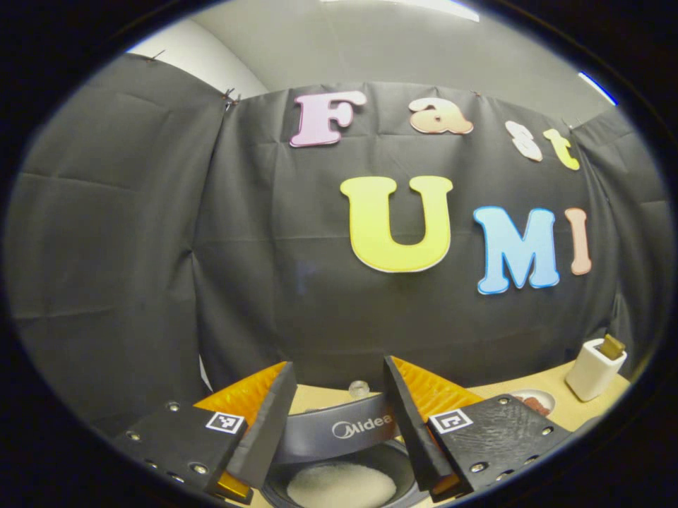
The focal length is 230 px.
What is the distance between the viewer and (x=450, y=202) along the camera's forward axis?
2.095 ft

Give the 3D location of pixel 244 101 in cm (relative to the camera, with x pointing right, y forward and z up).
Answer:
(-47.6, 81.5, 87.9)

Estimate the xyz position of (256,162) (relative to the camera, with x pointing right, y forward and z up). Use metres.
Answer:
(-0.312, 0.745, 0.391)

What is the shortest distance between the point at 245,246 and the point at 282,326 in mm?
315

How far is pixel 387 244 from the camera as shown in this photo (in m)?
0.640

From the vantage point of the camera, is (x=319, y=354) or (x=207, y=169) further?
(x=207, y=169)

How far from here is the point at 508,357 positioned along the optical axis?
0.549 metres

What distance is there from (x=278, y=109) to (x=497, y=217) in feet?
3.281

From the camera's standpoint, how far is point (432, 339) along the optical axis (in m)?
0.607

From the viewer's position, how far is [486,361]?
0.565 meters

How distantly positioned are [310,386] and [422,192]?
80.8 centimetres

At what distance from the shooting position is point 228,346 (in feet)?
2.187

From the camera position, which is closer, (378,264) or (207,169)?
(378,264)

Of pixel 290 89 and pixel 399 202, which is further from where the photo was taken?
pixel 290 89

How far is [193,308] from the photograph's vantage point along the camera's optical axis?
2.107 feet

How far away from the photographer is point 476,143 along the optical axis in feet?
2.086

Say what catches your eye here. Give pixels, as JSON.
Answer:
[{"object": "plate", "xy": [534, 401]}, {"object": "holder", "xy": [595, 367]}, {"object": "open rice cooker", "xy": [323, 434]}]

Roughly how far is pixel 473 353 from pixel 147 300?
1048mm
